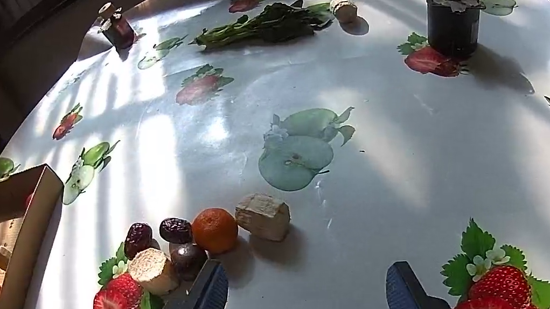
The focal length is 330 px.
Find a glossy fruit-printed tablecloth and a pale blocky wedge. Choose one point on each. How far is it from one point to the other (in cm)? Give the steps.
Glossy fruit-printed tablecloth: at (364, 158), depth: about 25.0 cm
Pale blocky wedge: at (269, 216), depth: about 20.8 cm
Difference across the image: about 7.9 cm
Depth difference = 25.0 - 20.8 = 4.2 cm
Distance = sqrt(difference across the image^2 + depth difference^2) = sqrt(7.9^2 + 4.2^2) = 8.9 cm
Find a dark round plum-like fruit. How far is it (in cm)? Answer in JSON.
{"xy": [188, 256], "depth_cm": 20.7}
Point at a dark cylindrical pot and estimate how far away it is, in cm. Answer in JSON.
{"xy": [453, 23], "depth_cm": 28.3}
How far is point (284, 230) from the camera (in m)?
0.219
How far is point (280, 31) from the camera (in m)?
0.390
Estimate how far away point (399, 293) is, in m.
0.099
